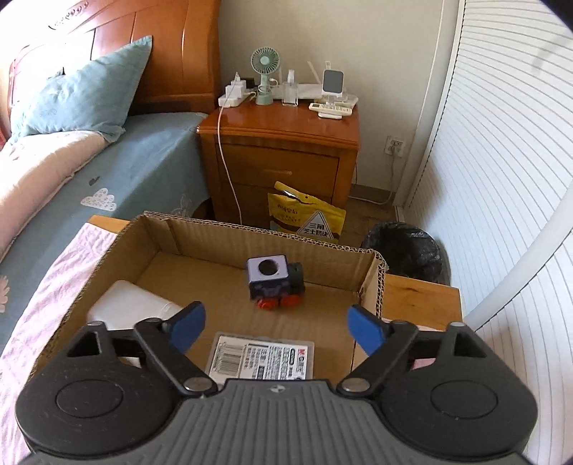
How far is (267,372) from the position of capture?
0.193 metres

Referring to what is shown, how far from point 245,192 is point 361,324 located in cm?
78.2

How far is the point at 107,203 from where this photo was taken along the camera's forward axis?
518 millimetres

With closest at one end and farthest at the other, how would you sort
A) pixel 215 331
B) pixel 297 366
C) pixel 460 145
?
1. pixel 297 366
2. pixel 215 331
3. pixel 460 145

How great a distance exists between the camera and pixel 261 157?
0.743 meters

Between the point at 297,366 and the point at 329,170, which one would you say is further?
the point at 329,170

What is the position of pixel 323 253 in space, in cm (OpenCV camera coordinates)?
(4.0, 0.7, 23.4)

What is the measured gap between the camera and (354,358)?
0.211m

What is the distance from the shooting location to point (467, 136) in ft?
1.949

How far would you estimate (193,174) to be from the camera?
78.8 cm

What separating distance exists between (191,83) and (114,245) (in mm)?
799

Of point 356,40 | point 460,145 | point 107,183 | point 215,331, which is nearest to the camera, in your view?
point 215,331

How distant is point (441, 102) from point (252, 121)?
70.6 cm

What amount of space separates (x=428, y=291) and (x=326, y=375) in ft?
0.533

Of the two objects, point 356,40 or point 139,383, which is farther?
point 356,40

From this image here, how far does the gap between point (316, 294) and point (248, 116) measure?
2.167ft

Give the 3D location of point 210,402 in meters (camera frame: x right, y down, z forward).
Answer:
(-0.015, 0.034, 0.050)

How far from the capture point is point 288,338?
229 millimetres

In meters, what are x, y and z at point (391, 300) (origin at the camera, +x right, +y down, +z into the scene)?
(0.125, 0.060, 0.268)

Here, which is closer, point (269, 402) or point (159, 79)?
point (269, 402)

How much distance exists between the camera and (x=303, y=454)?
3.6 centimetres

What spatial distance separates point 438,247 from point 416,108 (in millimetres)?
567

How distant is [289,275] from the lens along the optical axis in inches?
8.78
